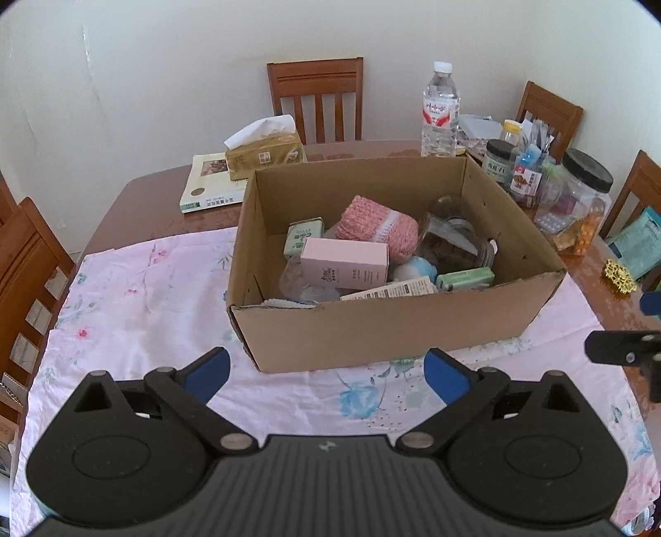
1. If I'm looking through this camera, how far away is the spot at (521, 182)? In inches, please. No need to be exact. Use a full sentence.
The estimated depth of the spot at (521, 182) from the camera is 18 inches.
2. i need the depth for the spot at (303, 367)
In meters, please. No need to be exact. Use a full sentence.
The spot at (303, 367) sits 0.28 meters from the camera.
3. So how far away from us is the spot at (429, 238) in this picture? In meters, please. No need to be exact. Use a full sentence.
The estimated depth of the spot at (429, 238) from the camera is 0.32 meters.
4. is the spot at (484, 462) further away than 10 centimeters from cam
Nope
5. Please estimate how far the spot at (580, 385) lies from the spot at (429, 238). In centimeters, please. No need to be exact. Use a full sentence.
Between the spot at (580, 385) and the spot at (429, 238), the distance is 25 centimeters.
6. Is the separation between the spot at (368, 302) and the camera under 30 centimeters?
Yep
